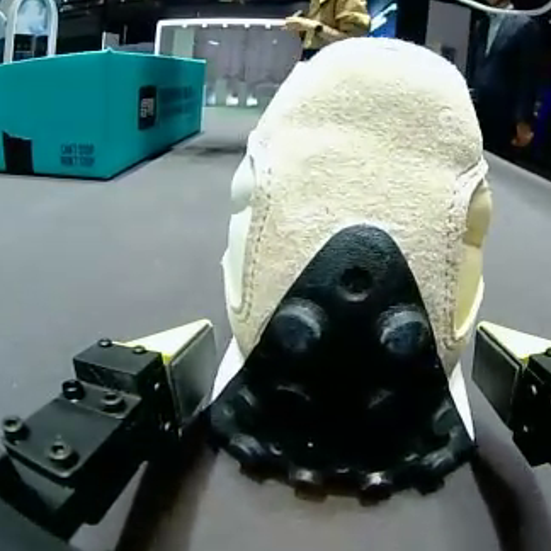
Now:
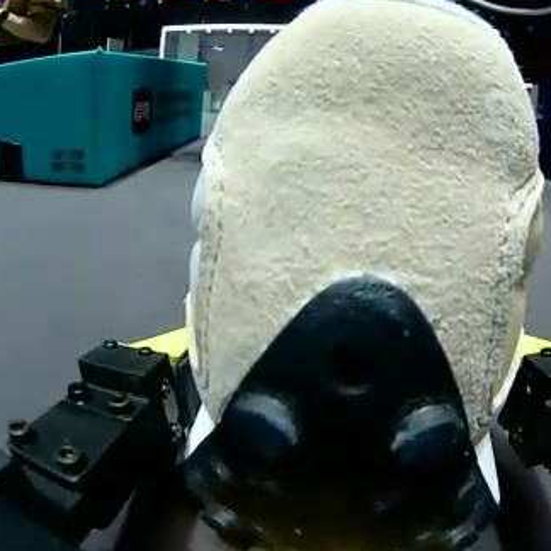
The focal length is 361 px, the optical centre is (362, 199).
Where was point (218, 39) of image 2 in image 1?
[213, 34]
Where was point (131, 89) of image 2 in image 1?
[138, 86]
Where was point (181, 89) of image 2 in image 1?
[182, 85]
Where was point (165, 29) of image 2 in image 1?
[161, 24]
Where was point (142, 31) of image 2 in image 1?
[136, 25]
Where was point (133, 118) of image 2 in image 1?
[139, 114]
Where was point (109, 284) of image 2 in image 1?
[127, 271]
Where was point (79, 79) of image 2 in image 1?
[87, 76]
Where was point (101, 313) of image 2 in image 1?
[122, 297]
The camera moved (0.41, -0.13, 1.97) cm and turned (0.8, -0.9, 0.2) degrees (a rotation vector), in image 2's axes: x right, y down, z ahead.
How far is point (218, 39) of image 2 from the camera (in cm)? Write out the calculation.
In image 1: (213, 34)
Lens distortion: too large to triangulate
Depth by eye ~ 472.3 cm
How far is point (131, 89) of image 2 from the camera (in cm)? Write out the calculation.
In image 1: (138, 86)
Lens distortion: too large to triangulate
Depth by eye ~ 34.3 cm
